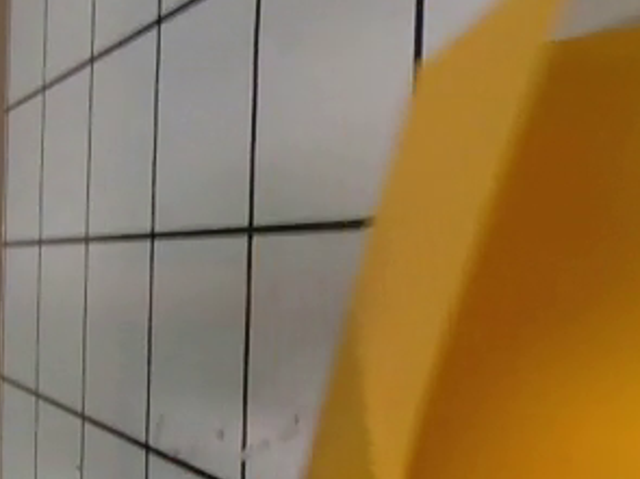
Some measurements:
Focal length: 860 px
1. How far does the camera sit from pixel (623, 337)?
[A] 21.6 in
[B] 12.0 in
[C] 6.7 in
C
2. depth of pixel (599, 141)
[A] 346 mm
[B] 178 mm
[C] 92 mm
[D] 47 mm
B
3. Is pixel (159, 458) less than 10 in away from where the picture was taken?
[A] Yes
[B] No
B
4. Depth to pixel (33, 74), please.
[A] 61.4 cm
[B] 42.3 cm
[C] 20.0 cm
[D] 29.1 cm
A
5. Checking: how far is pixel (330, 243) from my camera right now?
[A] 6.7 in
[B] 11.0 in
B
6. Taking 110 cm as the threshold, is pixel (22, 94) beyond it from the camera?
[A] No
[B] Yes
A
